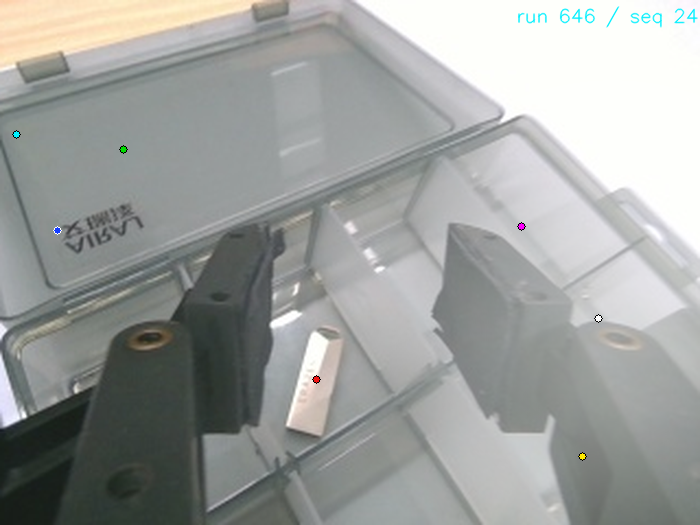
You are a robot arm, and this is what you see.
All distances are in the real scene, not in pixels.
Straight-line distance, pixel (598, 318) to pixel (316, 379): 11.9 centimetres.
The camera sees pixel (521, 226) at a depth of 21.1 centimetres.
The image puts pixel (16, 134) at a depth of 18.6 centimetres.
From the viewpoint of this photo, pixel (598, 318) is 19.7 centimetres away.
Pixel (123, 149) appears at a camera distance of 19.2 centimetres.
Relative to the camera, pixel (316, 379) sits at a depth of 16.2 centimetres.
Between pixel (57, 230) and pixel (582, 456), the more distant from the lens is pixel (57, 230).
